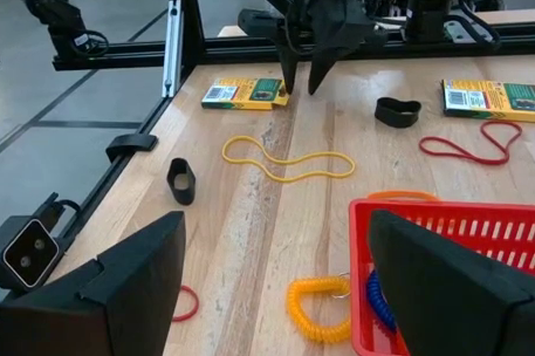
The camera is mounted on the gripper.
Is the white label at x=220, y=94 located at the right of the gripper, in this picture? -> no
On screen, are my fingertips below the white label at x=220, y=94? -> yes
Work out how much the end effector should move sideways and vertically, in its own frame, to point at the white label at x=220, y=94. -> left: 38 mm, then down: 44 mm
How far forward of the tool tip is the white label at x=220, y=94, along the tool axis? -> about 434 mm
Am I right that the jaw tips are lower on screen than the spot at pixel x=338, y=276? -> no
